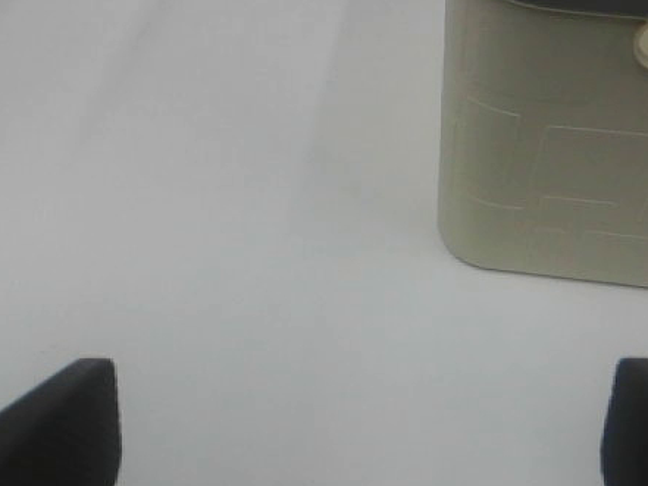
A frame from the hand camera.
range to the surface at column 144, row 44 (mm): 570
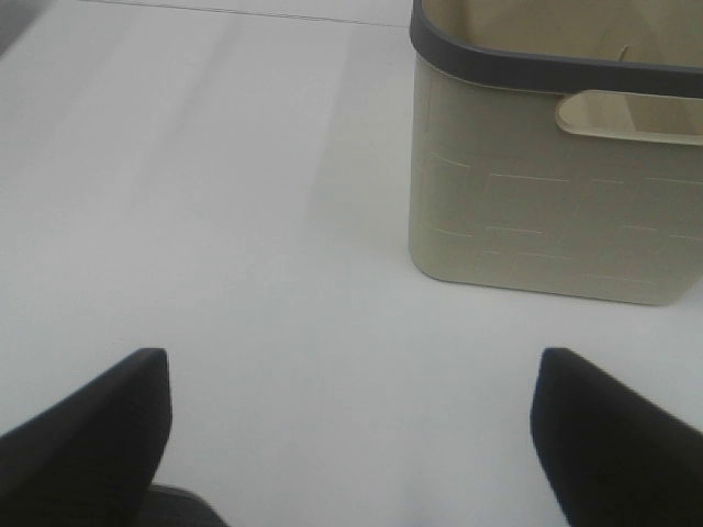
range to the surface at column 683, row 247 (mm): 358
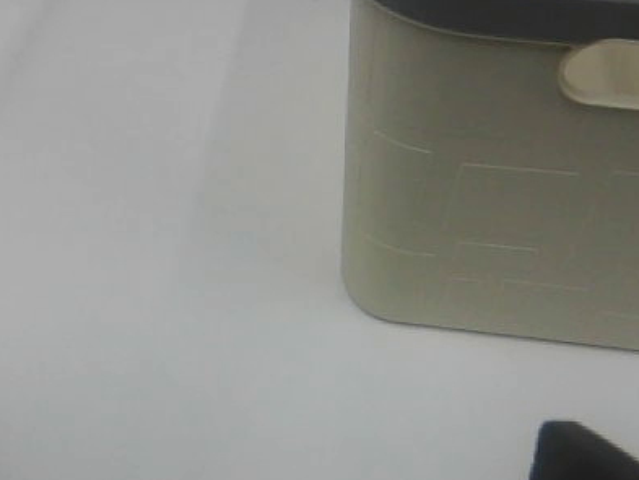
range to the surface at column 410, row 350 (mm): 426
